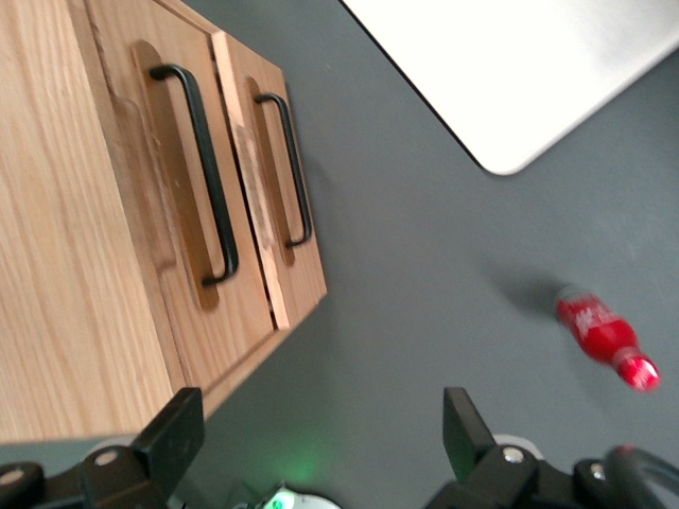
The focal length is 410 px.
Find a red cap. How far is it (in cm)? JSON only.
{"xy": [640, 373], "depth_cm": 35.3}
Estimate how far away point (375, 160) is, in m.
0.546
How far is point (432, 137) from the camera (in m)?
0.524
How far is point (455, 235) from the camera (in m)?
0.541
